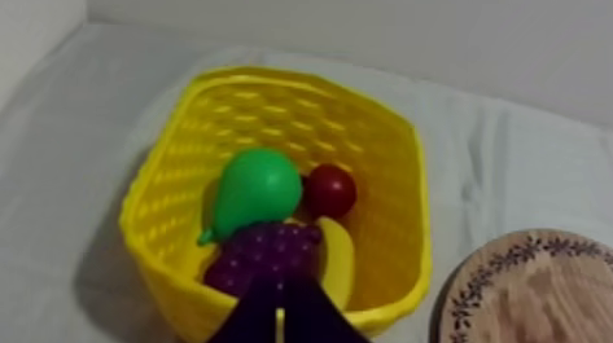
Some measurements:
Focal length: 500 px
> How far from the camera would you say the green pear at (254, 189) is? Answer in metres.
0.392 m
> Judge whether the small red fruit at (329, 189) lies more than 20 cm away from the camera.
Yes
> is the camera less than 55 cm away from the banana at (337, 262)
Yes
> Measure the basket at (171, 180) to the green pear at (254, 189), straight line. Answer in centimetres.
6.8 cm
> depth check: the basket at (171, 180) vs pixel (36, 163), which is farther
Pixel (36, 163)
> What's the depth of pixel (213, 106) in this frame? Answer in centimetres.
40.8 cm
